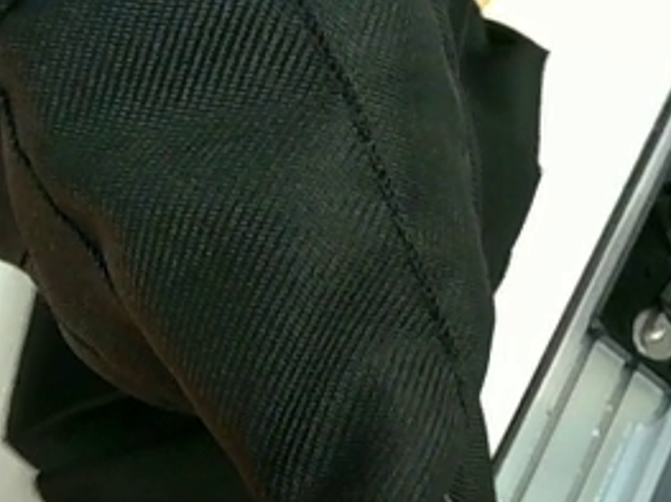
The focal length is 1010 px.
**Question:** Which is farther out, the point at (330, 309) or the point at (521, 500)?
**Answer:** The point at (521, 500).

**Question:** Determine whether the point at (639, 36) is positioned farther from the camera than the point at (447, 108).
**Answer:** Yes.

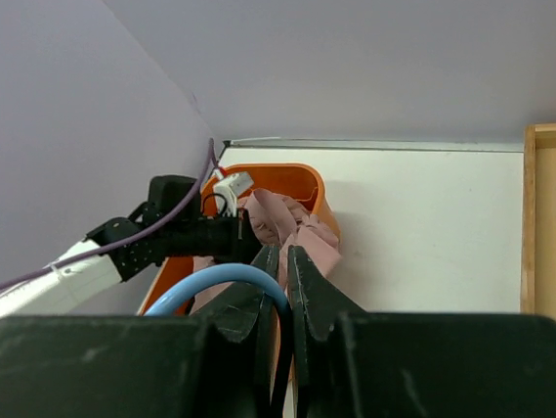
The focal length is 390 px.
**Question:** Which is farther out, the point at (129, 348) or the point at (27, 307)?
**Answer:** The point at (27, 307).

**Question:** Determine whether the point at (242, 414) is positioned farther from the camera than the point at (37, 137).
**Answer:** No.

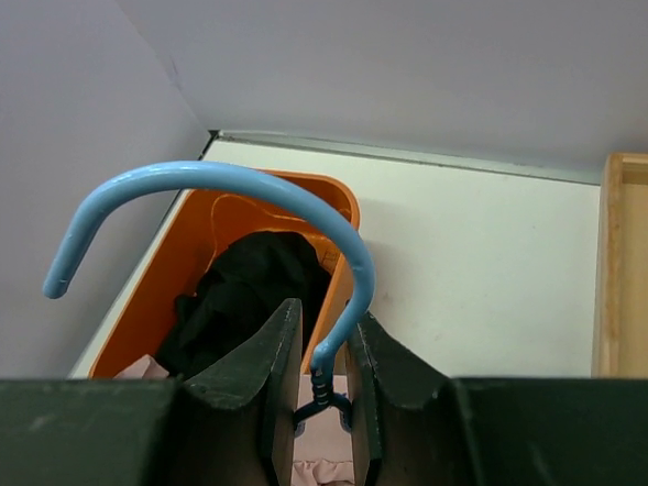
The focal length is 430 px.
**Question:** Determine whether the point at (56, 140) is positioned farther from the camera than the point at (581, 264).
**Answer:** Yes.

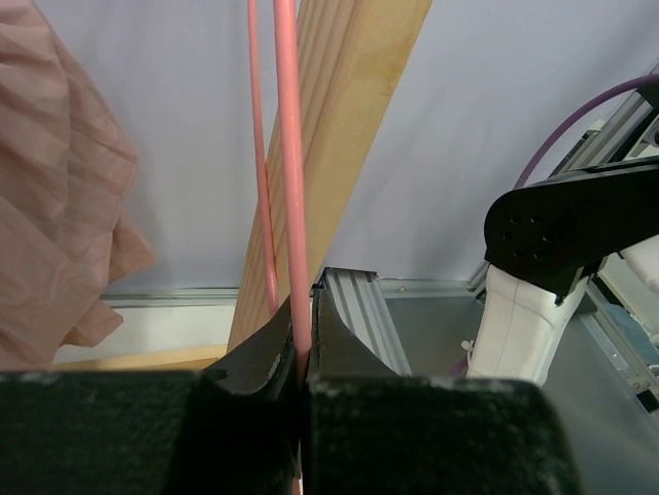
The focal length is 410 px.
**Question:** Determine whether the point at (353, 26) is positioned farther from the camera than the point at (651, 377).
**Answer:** No.

